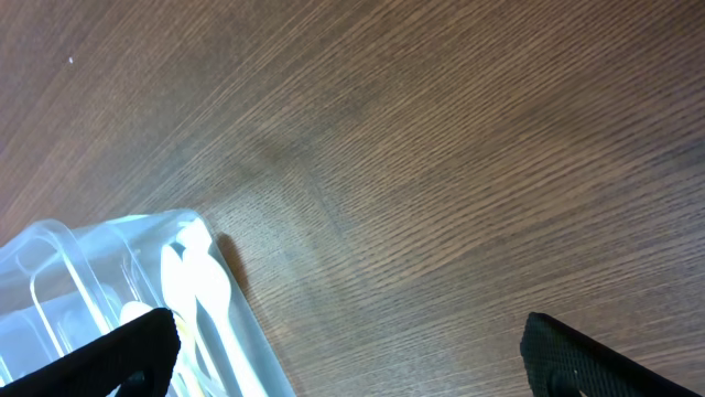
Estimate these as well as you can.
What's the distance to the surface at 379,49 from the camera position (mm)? It's about 197 millimetres away.
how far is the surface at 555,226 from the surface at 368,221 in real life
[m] I'd say 0.100 metres.
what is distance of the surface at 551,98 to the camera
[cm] It's about 17.1 centimetres away.
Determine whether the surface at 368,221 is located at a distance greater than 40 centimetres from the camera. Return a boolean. False
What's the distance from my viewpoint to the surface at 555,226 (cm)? Roughly 18.1 centimetres from the viewpoint.
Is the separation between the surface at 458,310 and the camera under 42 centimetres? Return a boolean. True
